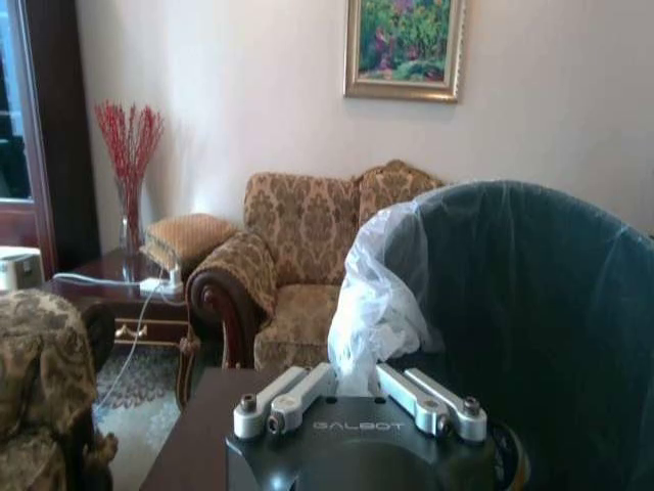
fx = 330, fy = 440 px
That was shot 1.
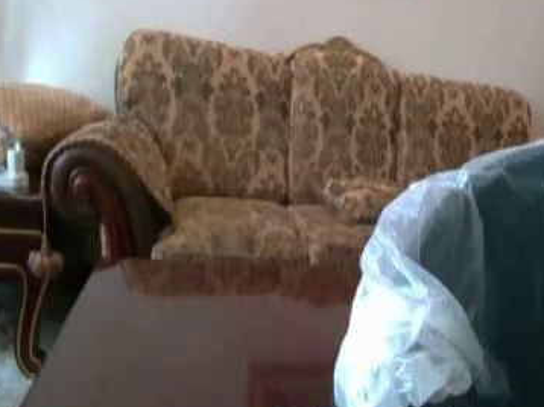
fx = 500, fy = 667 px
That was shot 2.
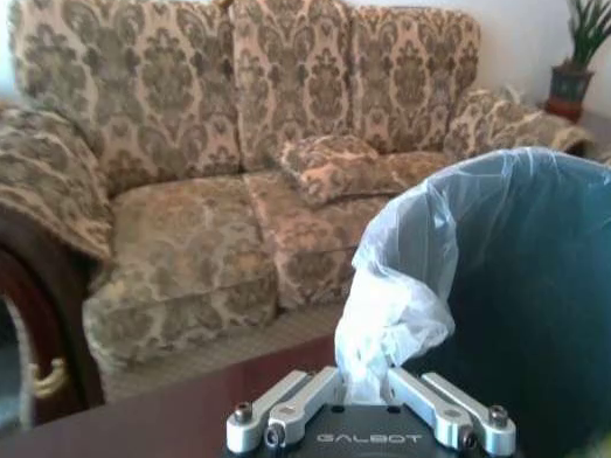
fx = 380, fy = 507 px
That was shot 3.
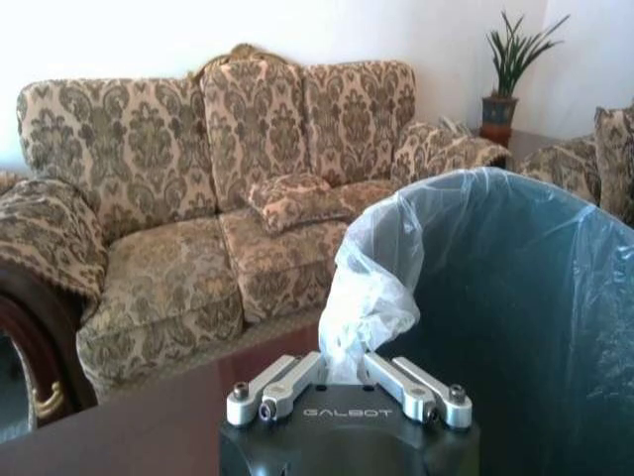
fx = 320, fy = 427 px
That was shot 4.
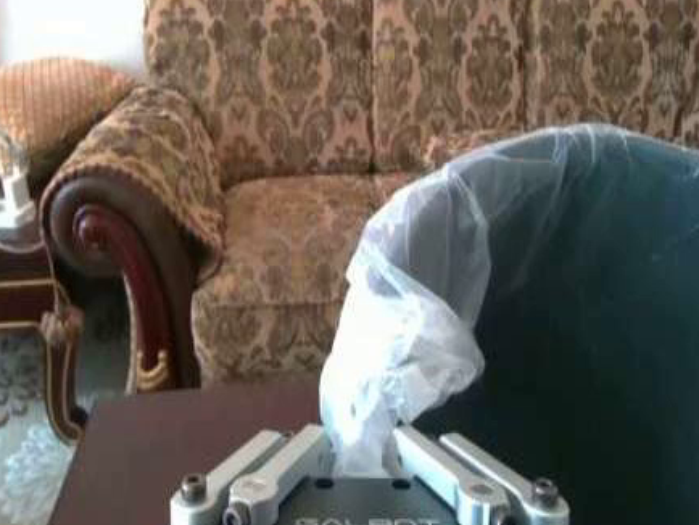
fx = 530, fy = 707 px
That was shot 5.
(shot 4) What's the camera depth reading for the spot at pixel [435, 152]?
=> ~1.78 m
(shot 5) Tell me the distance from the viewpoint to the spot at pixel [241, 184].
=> ~1.73 m
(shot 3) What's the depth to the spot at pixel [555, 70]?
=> ~2.39 m
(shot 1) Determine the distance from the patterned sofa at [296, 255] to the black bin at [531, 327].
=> ~1.92 m
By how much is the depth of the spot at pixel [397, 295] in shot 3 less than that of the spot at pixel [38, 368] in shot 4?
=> 0.84 m
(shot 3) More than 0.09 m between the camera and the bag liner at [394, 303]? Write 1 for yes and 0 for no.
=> 1
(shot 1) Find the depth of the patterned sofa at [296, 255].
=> ~2.13 m
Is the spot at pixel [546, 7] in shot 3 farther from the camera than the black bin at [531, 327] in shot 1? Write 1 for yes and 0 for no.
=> 1
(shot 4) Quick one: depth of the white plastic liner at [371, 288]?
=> ~0.19 m
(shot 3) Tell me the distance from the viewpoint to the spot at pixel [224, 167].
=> ~1.66 m
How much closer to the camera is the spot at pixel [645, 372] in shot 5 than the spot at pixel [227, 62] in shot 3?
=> 1.35 m
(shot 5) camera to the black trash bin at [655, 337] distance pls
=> ~0.25 m
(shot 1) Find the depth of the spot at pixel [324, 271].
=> ~2.13 m
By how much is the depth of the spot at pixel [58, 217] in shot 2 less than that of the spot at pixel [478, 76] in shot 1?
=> 0.57 m
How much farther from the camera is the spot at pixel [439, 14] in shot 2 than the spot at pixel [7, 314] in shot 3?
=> 1.58 m
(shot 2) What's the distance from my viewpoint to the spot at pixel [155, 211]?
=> ~1.77 m
